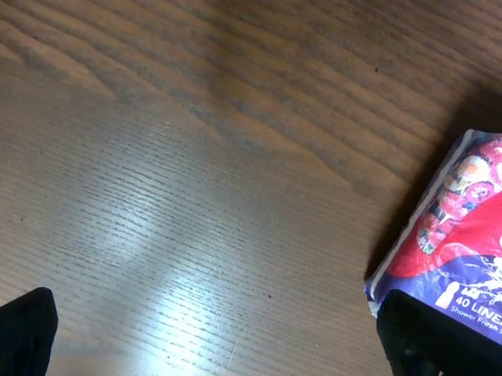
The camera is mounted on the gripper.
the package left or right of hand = right
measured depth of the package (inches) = 7.0
